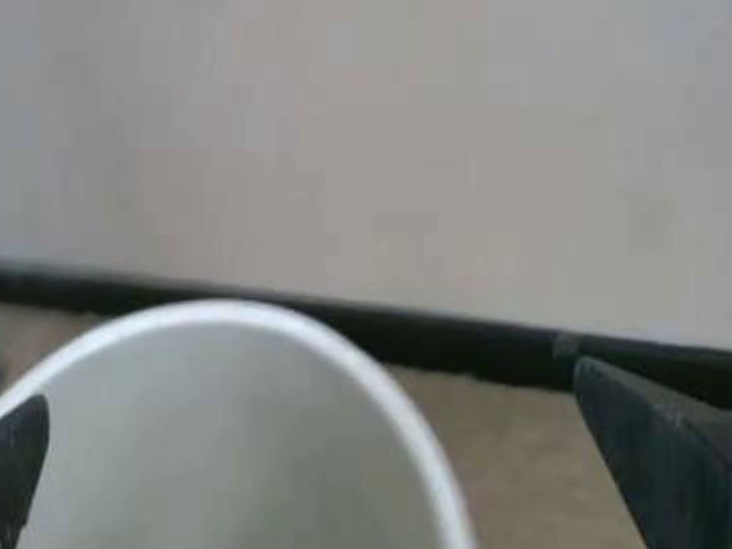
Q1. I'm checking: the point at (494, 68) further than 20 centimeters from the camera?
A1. yes

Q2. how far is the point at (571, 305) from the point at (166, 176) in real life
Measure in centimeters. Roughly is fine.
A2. ~39 centimeters

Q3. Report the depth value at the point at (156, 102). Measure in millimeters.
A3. ~576 millimeters

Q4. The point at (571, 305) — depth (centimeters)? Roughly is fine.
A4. ~62 centimeters

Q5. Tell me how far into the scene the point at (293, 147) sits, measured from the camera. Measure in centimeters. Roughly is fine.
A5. ~58 centimeters

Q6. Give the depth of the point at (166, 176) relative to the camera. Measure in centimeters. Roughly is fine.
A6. ~62 centimeters

